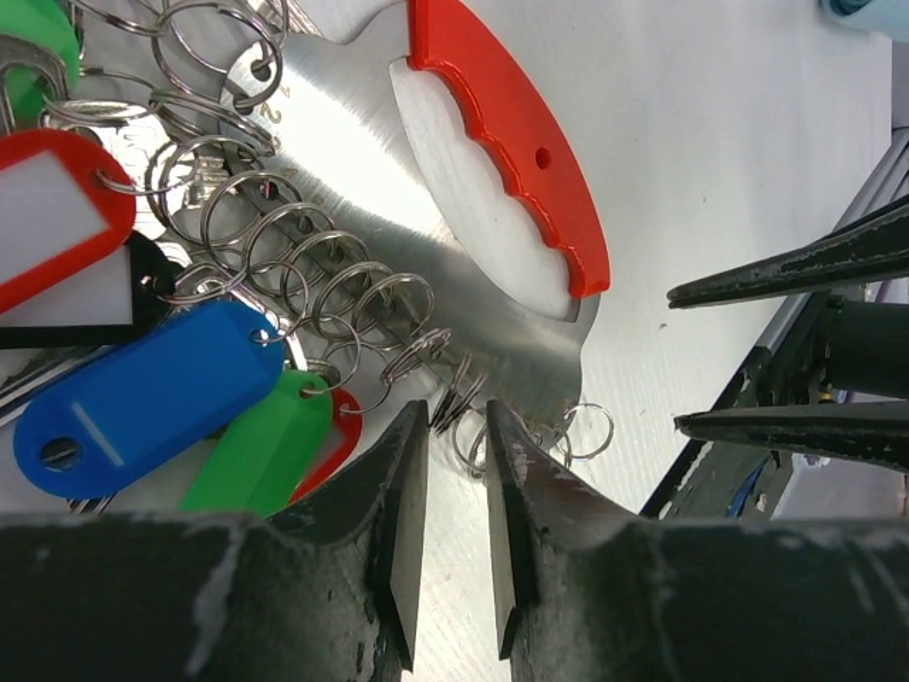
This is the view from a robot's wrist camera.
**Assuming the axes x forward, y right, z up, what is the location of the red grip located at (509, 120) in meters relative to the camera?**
(0.161, 0.013, 0.064)

